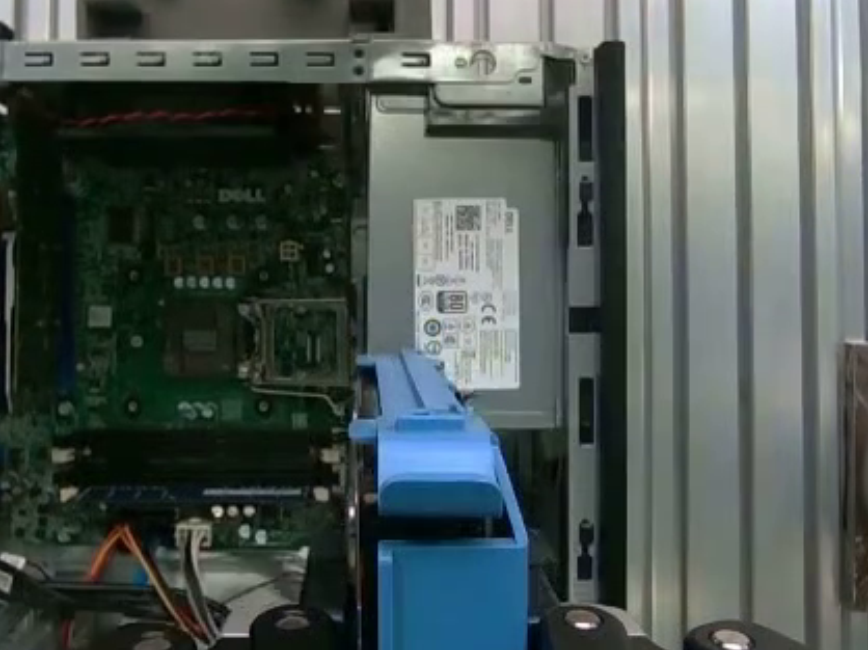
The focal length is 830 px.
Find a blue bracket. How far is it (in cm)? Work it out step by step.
Position in the image: (453, 599)
Endpoints: (378, 551), (527, 536)
Size in the image = √((527 − 378)² + (551 − 536)²) = 150 px
Actual size ≈ 2.2 cm
Depth = focal length × actual size / size in the image = 830 × 2.2 / 150 = 12.2 cm
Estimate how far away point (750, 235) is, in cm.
50.2
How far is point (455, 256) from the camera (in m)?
0.34
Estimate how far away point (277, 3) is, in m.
0.49
